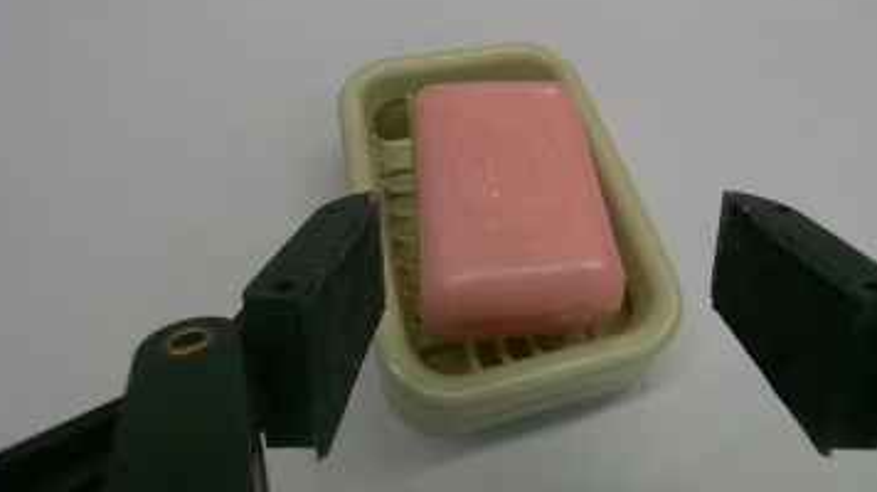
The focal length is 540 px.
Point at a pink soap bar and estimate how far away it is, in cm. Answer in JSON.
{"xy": [511, 198], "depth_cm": 14.7}
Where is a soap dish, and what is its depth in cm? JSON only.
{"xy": [644, 325], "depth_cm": 14.3}
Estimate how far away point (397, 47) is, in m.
0.240
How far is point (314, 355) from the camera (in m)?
0.069
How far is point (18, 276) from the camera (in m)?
0.170
